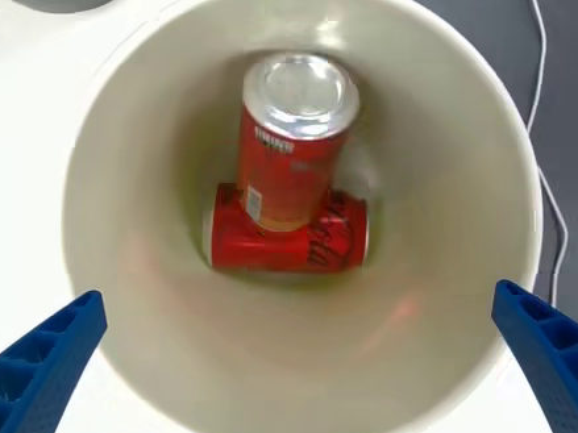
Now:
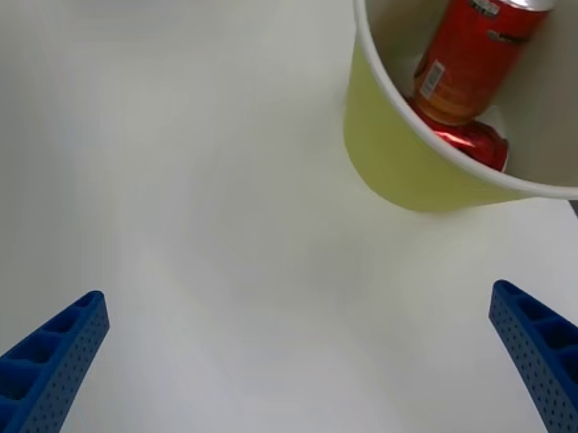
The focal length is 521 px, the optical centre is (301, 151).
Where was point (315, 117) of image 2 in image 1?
hidden
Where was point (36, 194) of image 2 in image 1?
out of view
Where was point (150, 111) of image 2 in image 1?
out of view
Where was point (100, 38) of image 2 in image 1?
out of view
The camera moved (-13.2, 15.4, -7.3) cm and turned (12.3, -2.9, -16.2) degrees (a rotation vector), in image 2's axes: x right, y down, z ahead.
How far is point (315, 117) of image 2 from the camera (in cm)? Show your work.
Same point in image 1: hidden, so can't triangulate
Estimated depth ≈ 51.0 cm
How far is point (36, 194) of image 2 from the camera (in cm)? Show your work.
Same point in image 1: out of view, so can't triangulate
Estimated depth ≈ 45.6 cm
